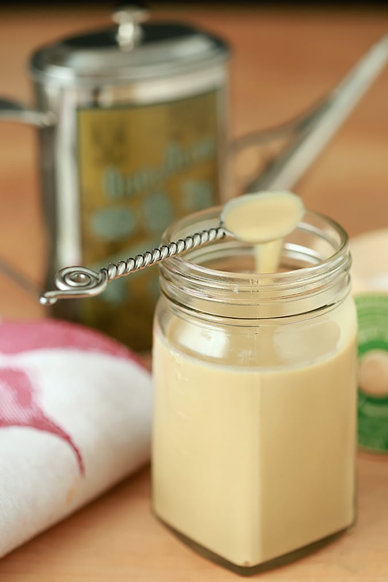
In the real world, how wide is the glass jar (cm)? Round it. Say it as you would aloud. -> eight centimetres
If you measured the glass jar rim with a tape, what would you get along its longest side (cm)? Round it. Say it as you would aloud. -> seven centimetres
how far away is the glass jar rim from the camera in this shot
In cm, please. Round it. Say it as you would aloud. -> fifty-two centimetres
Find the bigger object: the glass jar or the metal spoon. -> the glass jar
